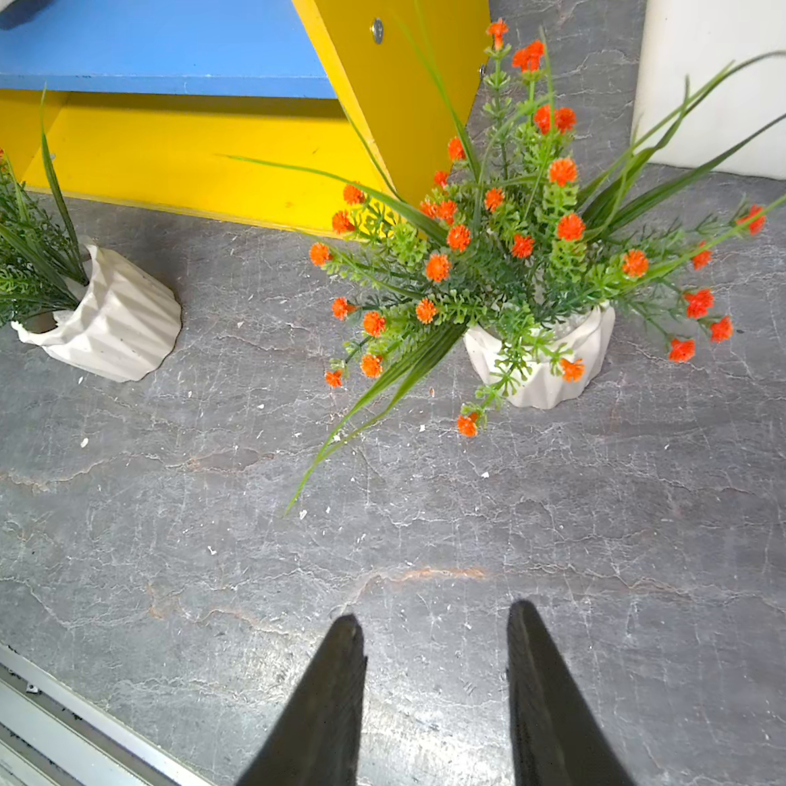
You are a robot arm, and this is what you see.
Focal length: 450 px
To line the hand up with the blue board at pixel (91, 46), how far left or right, and how far up or down (cm)? Roughly is fine.
23cm left / 15cm up
Tell me the sideways offset of the pot at pixel (113, 339) relative to the end effector. In cm, please. Roughly is fine.
24cm left
how much further does the gripper need to advance to be level with the blue board
In cm, please. Roughly is fine.
31cm
